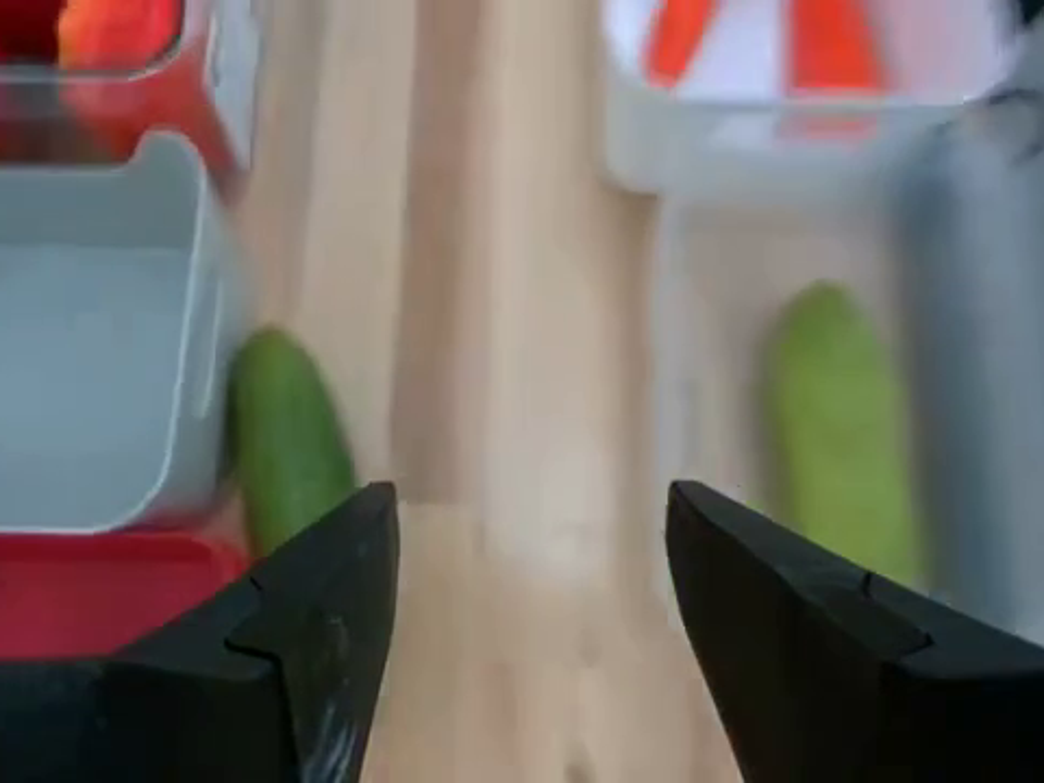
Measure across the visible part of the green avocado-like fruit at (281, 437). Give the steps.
True span ≈ 4.3 cm
Endpoints: (230, 452), (338, 421)
Span in the image = √((338 − 230)² + (452 − 421)²) = 112 px
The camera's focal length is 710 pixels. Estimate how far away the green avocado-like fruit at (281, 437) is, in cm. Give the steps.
Distance from the camera = focal length × true span ÷ span in the image = 710 × 4.3 ÷ 112 = 27.3 cm
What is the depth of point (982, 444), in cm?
26.7
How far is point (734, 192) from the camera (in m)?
0.301
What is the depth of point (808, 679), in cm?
7.0
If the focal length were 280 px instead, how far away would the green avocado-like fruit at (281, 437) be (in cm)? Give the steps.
Distance from the camera = focal length × true span ÷ span in the image = 280 × 4.3 ÷ 112 = 10.8 cm
